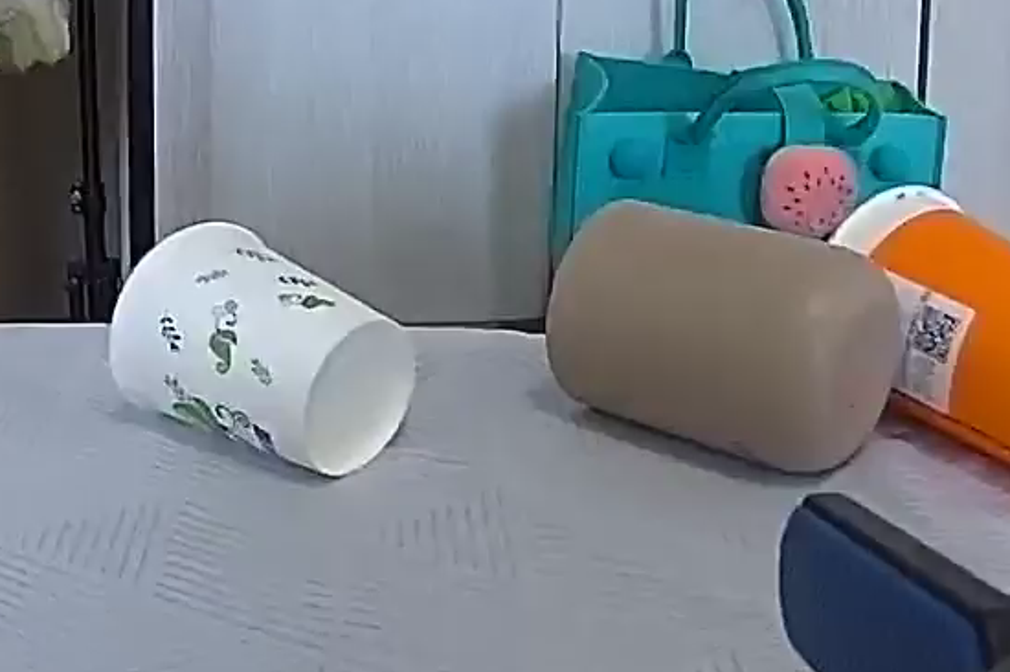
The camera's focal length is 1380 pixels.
Is the teal bag located at (673, 133) positioned nearer to the camera than the white paper cup, or farther away from it? Answer with closer or farther.
Answer:
farther
With the gripper camera fixed, should the teal bag located at (673, 133) be shifted right or left to centre it horizontally?
Answer:
left
Which way does the white paper cup need to move, left or right, to be horizontally centred in the photo?
Answer:
right
